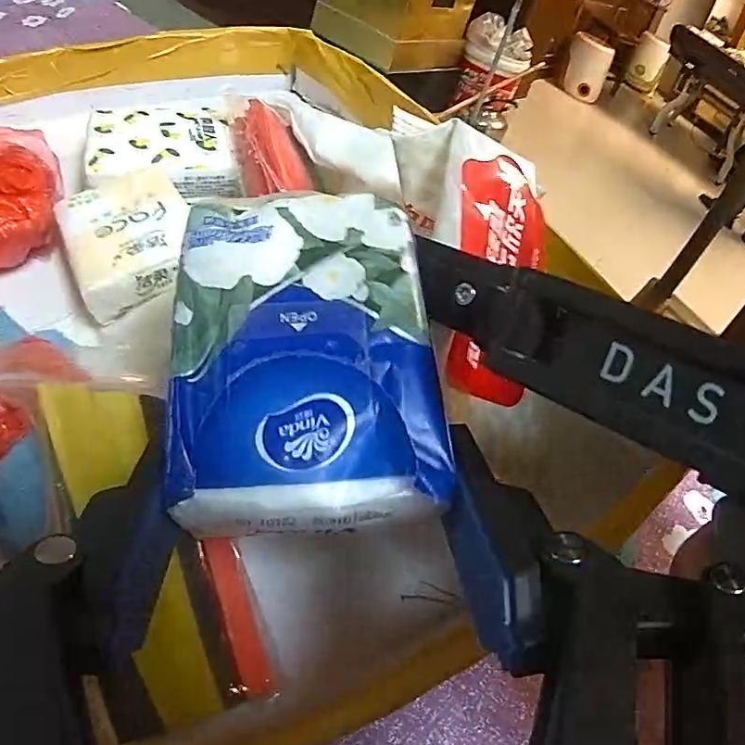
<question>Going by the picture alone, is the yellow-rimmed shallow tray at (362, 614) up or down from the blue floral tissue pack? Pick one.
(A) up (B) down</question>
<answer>(B) down</answer>
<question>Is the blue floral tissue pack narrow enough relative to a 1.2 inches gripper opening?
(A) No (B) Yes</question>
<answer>(A) No</answer>
